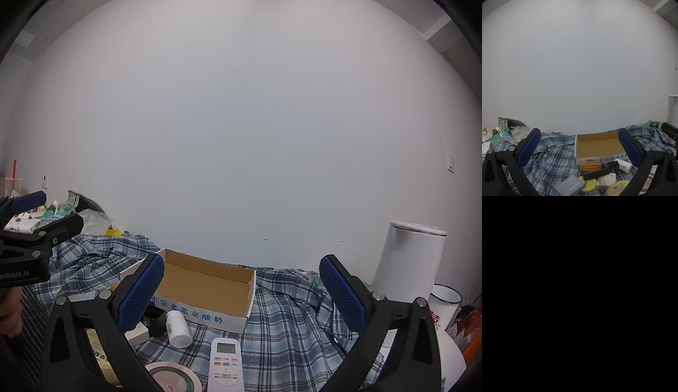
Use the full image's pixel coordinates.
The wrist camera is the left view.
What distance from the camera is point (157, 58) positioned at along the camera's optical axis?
0.484m

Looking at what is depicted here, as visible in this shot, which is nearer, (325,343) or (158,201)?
(325,343)

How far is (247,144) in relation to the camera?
19.76 inches

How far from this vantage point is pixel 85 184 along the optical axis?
1.788 ft

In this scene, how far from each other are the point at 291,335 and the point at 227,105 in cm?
57.2

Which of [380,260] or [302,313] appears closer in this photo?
[380,260]

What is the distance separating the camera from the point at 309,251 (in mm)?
514

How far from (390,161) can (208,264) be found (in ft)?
2.180

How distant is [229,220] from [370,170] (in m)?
0.476

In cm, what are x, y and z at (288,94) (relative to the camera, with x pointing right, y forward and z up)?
(14.5, 47.6, 32.1)

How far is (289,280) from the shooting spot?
15.10 inches

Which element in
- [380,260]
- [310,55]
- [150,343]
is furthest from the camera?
[310,55]

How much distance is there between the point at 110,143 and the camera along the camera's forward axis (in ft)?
1.723

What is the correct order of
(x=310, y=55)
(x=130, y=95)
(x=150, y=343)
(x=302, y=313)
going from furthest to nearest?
(x=130, y=95) > (x=310, y=55) > (x=302, y=313) > (x=150, y=343)

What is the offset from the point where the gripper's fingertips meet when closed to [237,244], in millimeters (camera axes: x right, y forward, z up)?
(-9, 396, -87)

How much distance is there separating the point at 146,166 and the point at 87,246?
30.6 centimetres

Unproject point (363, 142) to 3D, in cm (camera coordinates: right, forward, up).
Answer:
(39.4, 47.4, 18.9)

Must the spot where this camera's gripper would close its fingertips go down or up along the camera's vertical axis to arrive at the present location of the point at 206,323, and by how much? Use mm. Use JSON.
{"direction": "down", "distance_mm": 157}

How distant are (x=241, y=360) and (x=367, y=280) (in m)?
0.558

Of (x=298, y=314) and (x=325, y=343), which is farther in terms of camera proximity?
(x=298, y=314)

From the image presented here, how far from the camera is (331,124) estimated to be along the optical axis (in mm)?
477

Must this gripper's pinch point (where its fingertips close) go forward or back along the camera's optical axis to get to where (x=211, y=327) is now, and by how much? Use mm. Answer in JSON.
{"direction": "forward", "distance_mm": 115}

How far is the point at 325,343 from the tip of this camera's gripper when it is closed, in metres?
0.244

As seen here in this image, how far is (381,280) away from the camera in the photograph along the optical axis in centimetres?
23.3

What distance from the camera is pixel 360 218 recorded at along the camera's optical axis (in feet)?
1.630

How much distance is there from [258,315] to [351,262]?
390mm

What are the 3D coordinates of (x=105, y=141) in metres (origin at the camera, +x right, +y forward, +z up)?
(-0.493, 0.525, 0.220)
